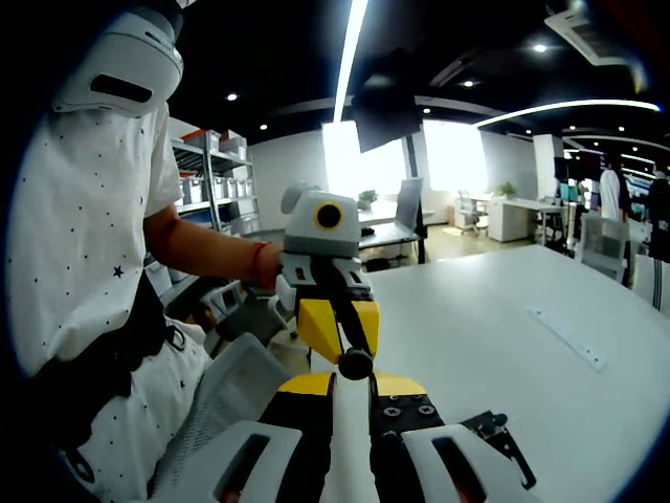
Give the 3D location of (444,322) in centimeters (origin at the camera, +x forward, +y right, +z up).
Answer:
(49.9, 24.2, -13.6)

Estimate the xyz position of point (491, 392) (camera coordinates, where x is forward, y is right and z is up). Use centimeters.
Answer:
(27.7, 25.0, -21.5)

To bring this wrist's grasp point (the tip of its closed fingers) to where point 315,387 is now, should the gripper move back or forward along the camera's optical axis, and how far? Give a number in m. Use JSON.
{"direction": "back", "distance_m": 0.040}

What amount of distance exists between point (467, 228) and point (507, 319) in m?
4.333

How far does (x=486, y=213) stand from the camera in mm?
3656

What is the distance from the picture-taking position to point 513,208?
2.988 meters

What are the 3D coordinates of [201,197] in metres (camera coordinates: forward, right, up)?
(1.651, -1.326, 0.639)

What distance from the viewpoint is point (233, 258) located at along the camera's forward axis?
0.298 meters

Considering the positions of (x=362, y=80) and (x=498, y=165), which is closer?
(x=362, y=80)

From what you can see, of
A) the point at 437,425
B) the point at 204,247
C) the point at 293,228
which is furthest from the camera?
the point at 204,247

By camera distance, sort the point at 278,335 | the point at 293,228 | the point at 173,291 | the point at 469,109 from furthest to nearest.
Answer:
1. the point at 469,109
2. the point at 278,335
3. the point at 173,291
4. the point at 293,228

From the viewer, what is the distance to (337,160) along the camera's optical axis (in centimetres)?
411.7

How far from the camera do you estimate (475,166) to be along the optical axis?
4.177 m

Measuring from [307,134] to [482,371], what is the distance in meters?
4.782

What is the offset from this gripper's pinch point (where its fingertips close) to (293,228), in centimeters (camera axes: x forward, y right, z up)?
(8.7, -5.6, 9.9)

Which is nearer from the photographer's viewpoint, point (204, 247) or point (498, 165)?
point (204, 247)

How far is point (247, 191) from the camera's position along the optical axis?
110.61 inches

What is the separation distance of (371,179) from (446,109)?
8.097ft

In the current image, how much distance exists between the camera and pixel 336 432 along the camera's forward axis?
0.894 feet

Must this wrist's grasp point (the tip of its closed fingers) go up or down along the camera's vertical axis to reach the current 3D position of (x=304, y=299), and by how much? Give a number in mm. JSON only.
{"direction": "up", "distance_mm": 39}

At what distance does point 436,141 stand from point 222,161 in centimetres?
422.4

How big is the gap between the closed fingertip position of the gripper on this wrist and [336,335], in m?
0.023

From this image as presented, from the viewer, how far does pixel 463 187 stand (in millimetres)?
4355

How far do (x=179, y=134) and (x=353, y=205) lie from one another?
123.83 inches

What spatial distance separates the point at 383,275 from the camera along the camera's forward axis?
0.819 m

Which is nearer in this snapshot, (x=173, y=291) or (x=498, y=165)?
(x=173, y=291)

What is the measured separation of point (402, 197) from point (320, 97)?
3185 mm
